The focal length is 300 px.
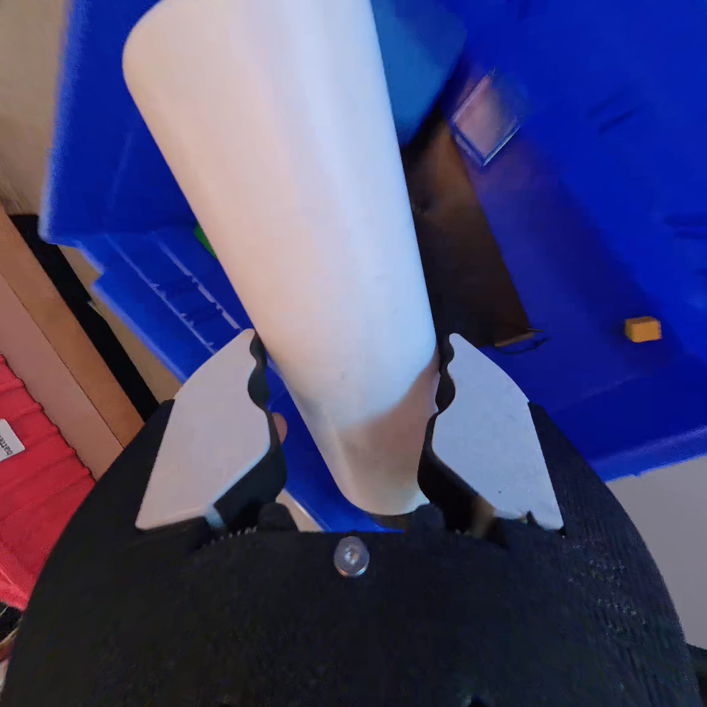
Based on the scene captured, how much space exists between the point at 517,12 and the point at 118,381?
1.448 feet

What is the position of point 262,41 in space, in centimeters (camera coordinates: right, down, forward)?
(-2.0, -6.8, 6.4)

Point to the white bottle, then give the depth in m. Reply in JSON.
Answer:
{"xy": [291, 214], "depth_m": 0.080}

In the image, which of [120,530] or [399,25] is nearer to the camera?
[120,530]

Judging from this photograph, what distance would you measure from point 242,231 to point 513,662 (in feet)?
0.340

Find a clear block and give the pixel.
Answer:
(486, 118)

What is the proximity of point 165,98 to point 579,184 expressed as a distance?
0.166 m

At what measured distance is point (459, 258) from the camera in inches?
7.13

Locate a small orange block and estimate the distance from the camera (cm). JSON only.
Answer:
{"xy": [642, 330], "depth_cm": 15.4}

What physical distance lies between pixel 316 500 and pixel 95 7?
230mm

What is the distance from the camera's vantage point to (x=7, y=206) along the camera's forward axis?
112.4 centimetres

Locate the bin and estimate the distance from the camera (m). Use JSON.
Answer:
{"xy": [612, 190], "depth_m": 0.120}

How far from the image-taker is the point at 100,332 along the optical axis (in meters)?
0.350

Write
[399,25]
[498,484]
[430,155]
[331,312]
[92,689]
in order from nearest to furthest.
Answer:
1. [92,689]
2. [498,484]
3. [331,312]
4. [399,25]
5. [430,155]

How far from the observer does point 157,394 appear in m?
0.355

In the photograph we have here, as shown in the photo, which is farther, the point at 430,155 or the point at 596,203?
the point at 430,155

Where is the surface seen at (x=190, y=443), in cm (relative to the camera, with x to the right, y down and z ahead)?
(-4.1, 2.2, 7.4)

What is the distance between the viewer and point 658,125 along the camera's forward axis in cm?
8.3

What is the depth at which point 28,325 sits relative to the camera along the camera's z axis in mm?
288

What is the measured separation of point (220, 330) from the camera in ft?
0.630

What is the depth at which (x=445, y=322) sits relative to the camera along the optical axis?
0.654 ft
